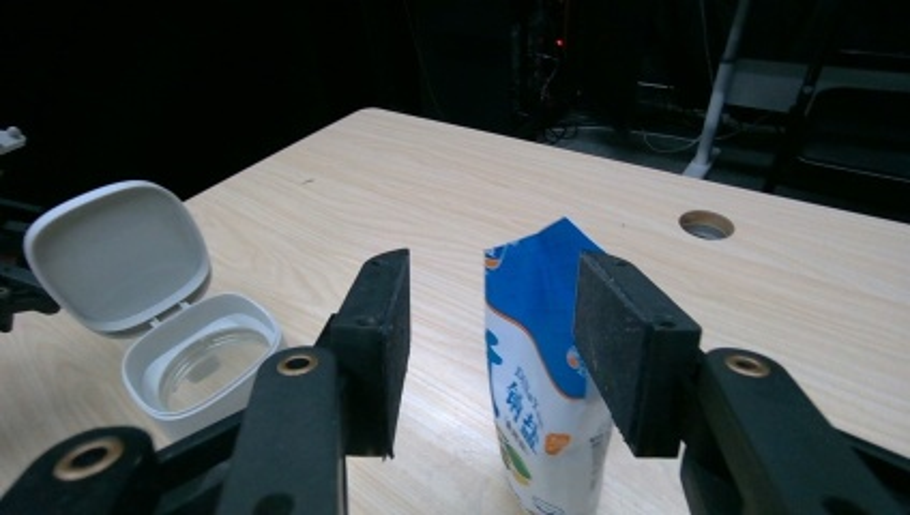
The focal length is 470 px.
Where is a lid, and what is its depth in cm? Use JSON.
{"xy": [114, 245], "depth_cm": 25.4}
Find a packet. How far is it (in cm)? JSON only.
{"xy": [554, 423], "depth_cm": 17.6}
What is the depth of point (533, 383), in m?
0.176
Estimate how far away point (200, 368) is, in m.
0.278
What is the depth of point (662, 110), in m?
1.919
